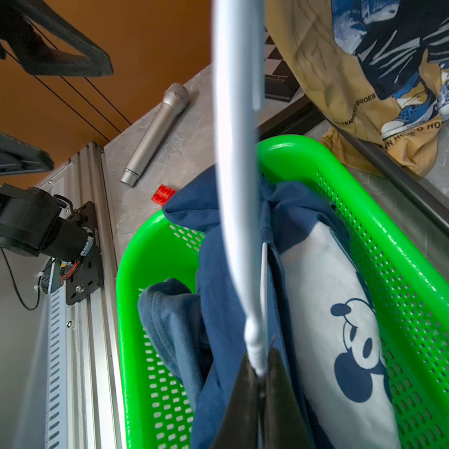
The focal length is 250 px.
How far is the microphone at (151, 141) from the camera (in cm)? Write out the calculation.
Actual span ≈ 23.0 cm
Opposite edges: (129, 185), (182, 84)
Span in pixels = √((182 − 129)² + (185 − 84)²) = 114 px
Depth = focal length × actual span / span in pixels = 250 × 23.0 / 114 = 50.4 cm
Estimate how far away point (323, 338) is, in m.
0.193
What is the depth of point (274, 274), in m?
0.194
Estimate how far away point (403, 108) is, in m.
0.296
